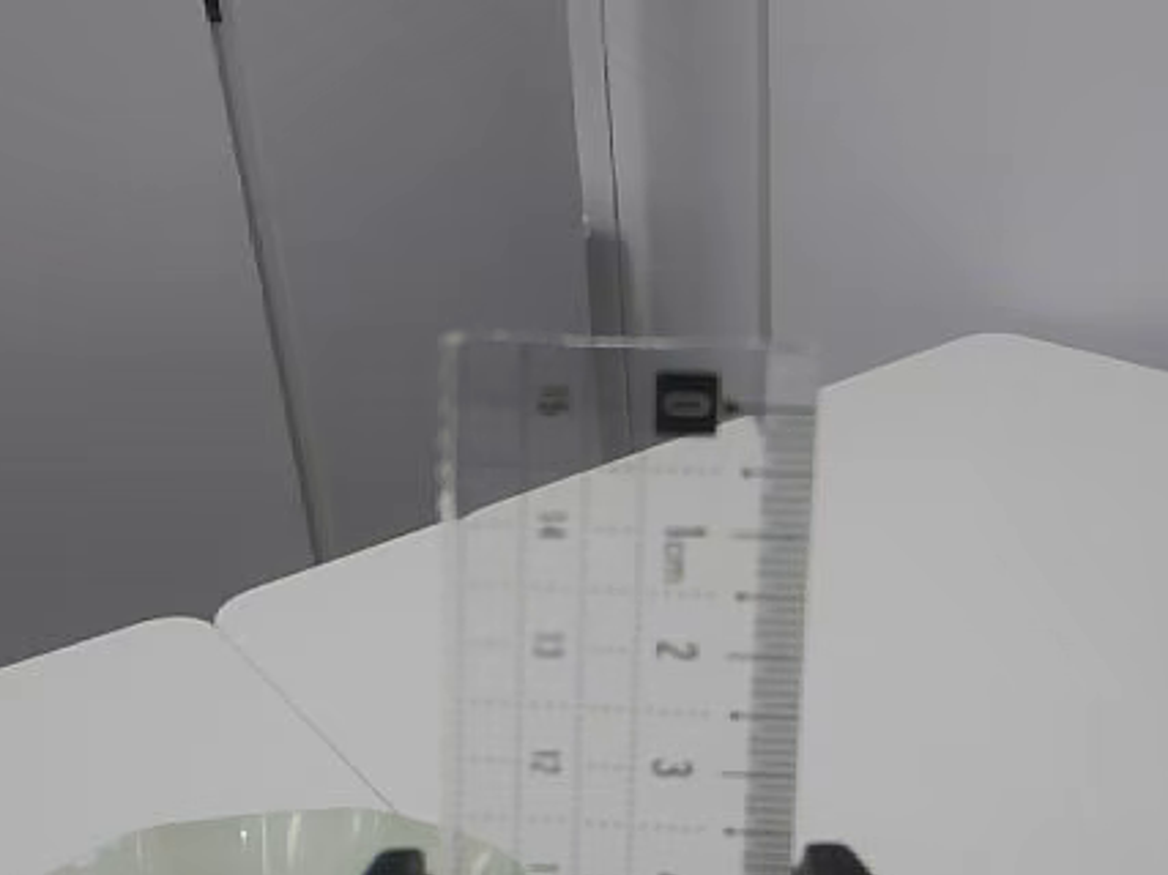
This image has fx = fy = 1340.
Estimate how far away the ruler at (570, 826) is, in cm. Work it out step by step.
Actual span ~ 3.0 cm
Edges: (444, 823), (792, 833)
Span in pixels = sqrt((792 - 444)**2 + (833 - 823)**2) = 348 px
Distance from the camera = focal length * actual span / span in pixels = 1340 * 3.0 / 348 = 11.6 cm
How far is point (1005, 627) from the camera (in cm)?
61.5
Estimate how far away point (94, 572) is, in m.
1.09
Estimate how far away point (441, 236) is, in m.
1.19
